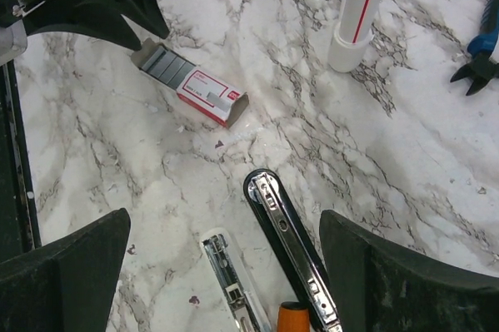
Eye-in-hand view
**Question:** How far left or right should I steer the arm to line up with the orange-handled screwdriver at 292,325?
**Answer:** From here, 2.0 in to the right.

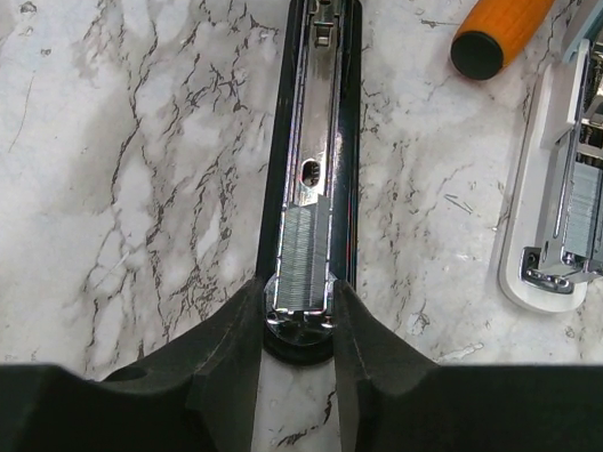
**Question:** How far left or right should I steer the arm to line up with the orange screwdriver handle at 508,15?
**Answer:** From here, 3.1 in to the right.

